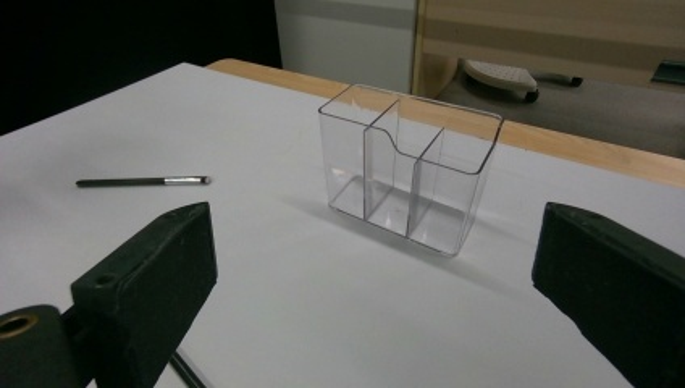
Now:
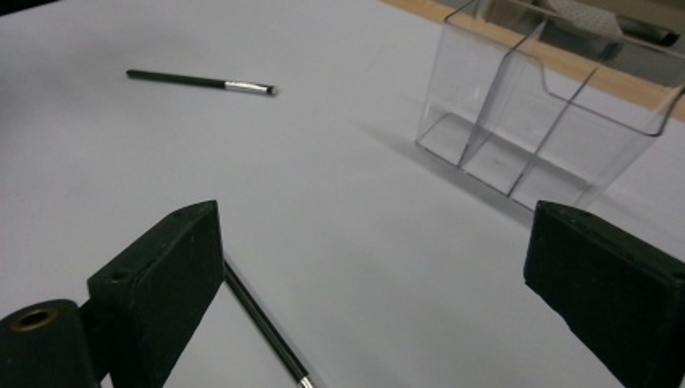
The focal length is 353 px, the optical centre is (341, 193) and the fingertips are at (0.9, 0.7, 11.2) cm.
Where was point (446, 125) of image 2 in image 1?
[355, 186]
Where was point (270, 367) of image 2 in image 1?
out of view
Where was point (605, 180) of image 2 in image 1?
[473, 209]
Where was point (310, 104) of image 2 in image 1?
[240, 186]
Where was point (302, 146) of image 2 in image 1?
[233, 223]
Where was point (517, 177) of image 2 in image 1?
[407, 219]
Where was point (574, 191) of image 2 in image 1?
[459, 223]
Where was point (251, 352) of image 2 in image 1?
out of view
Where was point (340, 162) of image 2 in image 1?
[265, 232]
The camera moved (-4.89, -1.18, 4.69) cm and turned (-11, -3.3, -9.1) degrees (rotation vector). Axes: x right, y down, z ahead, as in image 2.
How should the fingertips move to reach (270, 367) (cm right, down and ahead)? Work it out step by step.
In image 1: out of view, so can't triangulate
Depth ≈ 18.1 cm
Right of the camera = (x − centre x) × depth / focal length = (270 − 341) × 18.1 / 353 = -3.6 cm
Down from the camera = (y − centre y) × depth / focal length = (367 − 193) × 18.1 / 353 = 8.9 cm
Offset = (right, down, depth) − fingertips = (-3.6, 8.9, 18.1) − (0.9, 0.7, 11.2) = (-4.5, 8.2, 6.9) cm
Would closing now pinch that exact spot? no
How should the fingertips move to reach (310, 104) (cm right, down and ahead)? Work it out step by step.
In image 1: (240, 186)
Lens distortion: small
Corrected for the turn = (240, 186) rotated by (11, 3.3, 9.1) degrees = (267, 103)
Parallax in x = 267 − 310 = -43 px
Pixels from centre = 267 − 341 = -74 px
Depth = (focal length × move right − pixels from centre × move ahead) / parallax = (353 × (-4.89) − (-74) × 4.69) / (-43) = (-1726.17 − (-347.06)) / (-43) = -1379.11 / (-43) = 32.1 cm
Right of the camera = (x − centre x) × depth / focal length = (310 − 341) × 32.1 / 353 = -2.8 cm
Down from the camera = (y − centre y) × depth / focal length = (104 − 193) × 32.1 / 353 = -8.1 cm
Offset = (right, down, depth) − fingertips = (-2.8, -8.1, 32.1) − (0.9, 0.7, 11.2) = (-3.7, -8.8, 20.9) cm
Would closing now pinch that exact spot? no
